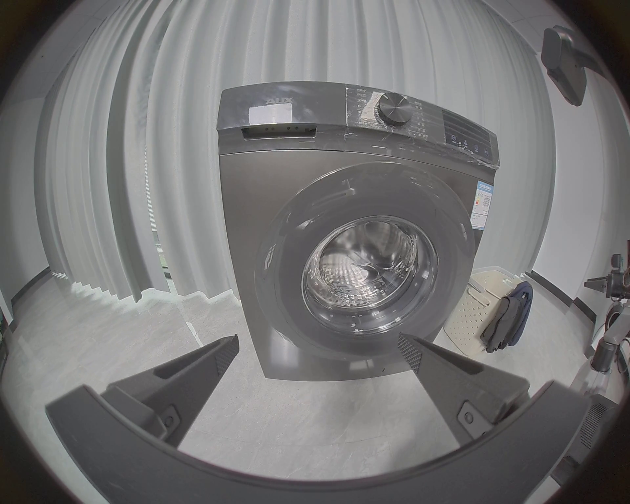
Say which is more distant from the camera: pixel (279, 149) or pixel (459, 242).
pixel (459, 242)

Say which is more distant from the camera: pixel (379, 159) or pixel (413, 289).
pixel (413, 289)

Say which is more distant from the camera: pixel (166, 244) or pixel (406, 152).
pixel (166, 244)

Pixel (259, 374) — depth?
56.1 cm

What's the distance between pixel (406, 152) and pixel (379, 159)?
5.3 cm

